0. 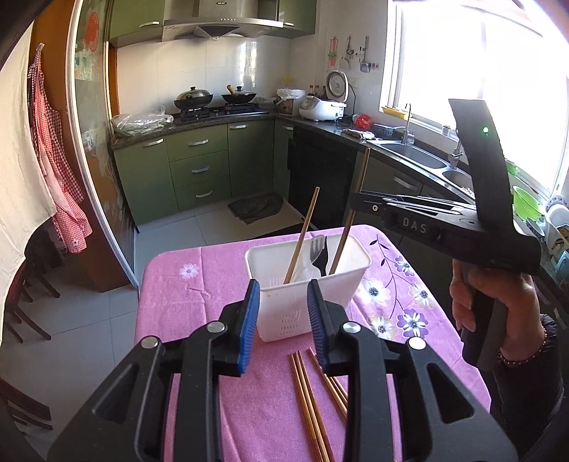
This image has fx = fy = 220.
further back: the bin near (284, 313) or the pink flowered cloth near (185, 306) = pink flowered cloth
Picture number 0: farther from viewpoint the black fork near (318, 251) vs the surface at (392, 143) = surface at (392, 143)
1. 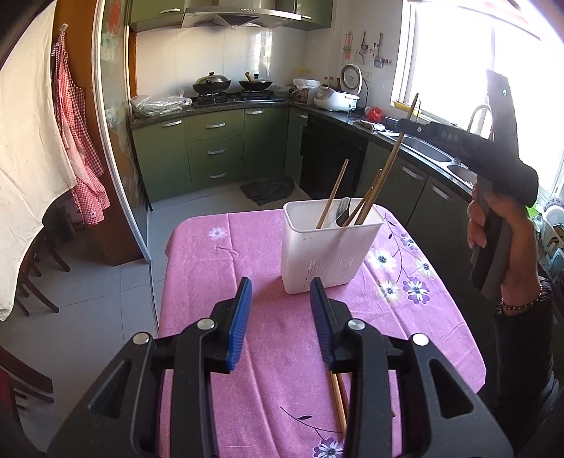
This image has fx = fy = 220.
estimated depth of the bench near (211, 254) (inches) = 17.1
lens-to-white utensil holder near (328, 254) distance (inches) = 12.2
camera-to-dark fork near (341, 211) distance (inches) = 13.1
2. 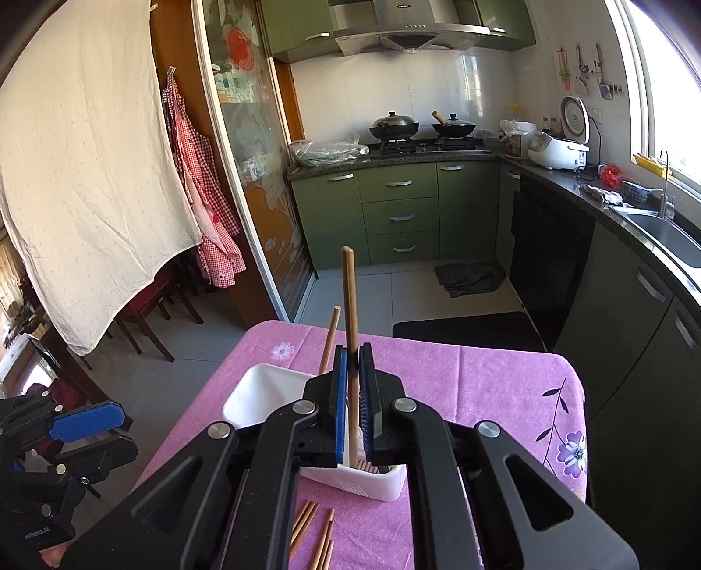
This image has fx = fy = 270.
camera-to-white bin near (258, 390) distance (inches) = 8.7
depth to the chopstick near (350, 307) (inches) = 4.8
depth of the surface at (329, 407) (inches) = 3.2
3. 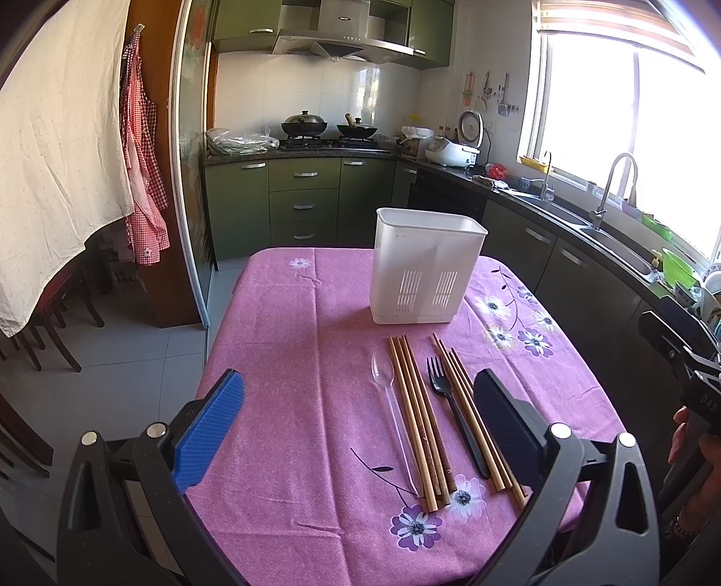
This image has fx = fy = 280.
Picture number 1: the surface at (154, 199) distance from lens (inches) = 64.1
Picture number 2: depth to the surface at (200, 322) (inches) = 70.3
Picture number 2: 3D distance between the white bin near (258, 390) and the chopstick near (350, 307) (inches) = 6.0
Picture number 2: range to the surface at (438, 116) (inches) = 49.0
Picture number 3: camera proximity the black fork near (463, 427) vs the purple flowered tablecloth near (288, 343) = black fork
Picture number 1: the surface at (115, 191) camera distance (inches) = 34.4
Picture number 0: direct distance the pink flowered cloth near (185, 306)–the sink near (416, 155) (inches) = 53.8
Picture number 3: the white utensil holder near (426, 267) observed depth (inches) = 13.9
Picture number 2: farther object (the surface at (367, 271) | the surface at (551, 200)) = surface at (367, 271)
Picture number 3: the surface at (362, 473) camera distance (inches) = 8.9
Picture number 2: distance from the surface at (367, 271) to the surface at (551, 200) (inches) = 51.4
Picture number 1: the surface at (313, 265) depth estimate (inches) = 12.7
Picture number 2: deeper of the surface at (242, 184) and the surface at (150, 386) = surface at (150, 386)
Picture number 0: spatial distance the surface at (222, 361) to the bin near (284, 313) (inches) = 7.9
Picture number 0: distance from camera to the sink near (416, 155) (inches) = 42.7
